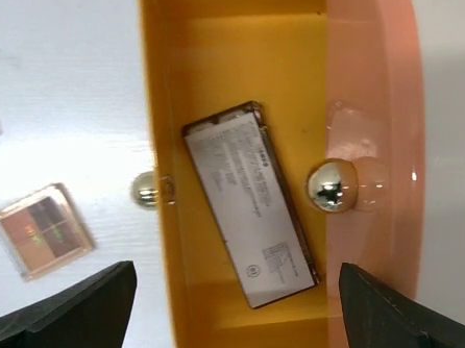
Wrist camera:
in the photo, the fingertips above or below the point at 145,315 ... above
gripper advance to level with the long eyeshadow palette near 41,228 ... 14.8 cm
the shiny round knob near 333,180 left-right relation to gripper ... right
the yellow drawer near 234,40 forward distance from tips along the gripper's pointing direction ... 17.4 cm
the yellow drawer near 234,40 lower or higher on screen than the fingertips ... higher
